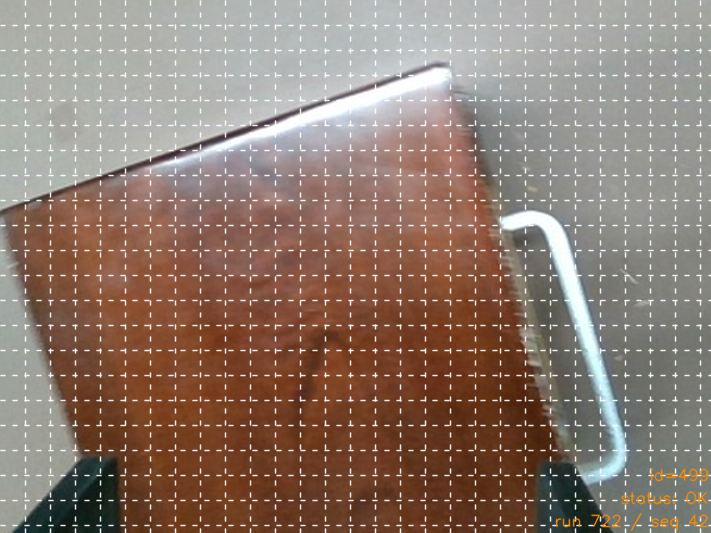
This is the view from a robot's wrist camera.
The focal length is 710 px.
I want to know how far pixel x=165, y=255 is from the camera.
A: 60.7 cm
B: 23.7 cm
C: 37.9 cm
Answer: C
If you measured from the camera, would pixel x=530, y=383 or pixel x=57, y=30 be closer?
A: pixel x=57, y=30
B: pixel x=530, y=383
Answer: B
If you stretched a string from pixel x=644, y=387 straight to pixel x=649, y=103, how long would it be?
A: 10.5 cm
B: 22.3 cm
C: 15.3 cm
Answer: B
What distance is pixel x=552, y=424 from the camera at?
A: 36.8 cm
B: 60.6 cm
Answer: A
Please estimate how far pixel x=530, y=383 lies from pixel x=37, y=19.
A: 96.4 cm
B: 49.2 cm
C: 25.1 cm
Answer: B
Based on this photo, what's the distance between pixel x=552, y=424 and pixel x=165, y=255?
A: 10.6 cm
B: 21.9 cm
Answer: B
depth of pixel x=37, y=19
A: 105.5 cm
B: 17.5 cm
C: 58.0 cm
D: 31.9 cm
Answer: C
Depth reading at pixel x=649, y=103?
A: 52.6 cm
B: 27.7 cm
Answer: A
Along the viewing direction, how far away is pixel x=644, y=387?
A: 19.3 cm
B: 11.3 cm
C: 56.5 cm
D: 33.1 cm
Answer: C
